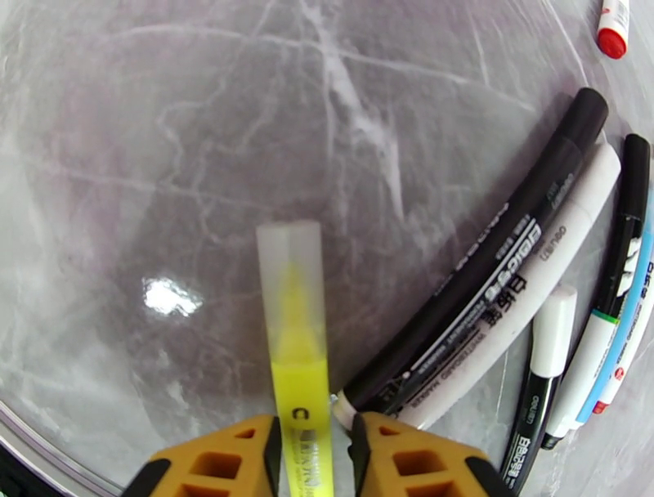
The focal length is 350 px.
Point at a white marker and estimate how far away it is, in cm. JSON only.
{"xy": [544, 268], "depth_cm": 8.7}
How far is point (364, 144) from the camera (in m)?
0.088
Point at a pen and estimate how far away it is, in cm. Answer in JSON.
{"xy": [553, 324], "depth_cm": 9.3}
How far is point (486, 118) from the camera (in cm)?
8.9
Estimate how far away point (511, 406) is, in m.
0.115
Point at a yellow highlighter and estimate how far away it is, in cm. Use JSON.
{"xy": [289, 245], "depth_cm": 7.8}
